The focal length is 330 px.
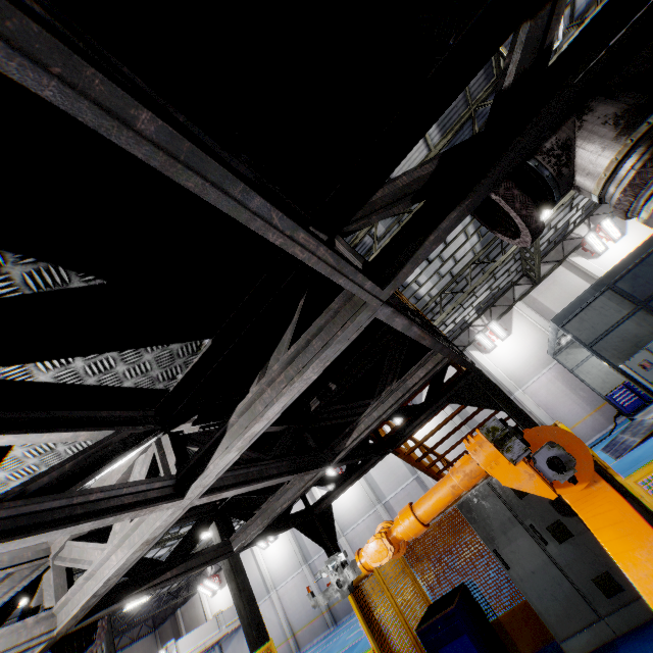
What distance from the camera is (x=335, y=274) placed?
4.86 feet

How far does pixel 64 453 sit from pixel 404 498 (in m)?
23.4

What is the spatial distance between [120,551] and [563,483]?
3.29 metres

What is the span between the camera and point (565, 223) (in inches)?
752

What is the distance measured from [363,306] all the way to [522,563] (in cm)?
553

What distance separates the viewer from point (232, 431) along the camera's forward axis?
2.25 m

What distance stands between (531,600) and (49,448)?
638 cm

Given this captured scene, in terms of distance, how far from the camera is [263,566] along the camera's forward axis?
87.2ft

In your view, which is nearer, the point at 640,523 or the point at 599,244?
the point at 640,523

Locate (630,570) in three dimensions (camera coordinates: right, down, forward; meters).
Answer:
(1.66, 1.33, 1.78)

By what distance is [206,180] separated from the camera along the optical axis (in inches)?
35.3

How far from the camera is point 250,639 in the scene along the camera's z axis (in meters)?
8.92

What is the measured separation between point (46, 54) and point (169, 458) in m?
2.57

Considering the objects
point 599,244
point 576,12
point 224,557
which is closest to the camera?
point 224,557

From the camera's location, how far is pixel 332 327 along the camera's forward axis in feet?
6.51

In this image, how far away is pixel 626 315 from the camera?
10508 mm

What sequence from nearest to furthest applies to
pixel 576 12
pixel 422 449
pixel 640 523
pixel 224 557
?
pixel 640 523 < pixel 224 557 < pixel 422 449 < pixel 576 12

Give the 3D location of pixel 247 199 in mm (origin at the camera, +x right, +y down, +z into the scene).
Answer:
(-242, -389, 1000)

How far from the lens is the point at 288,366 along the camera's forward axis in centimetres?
210

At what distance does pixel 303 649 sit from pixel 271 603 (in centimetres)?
373

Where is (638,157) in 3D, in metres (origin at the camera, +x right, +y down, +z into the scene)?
(1.41, -0.76, 1.48)

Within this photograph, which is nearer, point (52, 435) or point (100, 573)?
point (52, 435)

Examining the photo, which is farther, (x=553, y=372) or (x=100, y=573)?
(x=553, y=372)
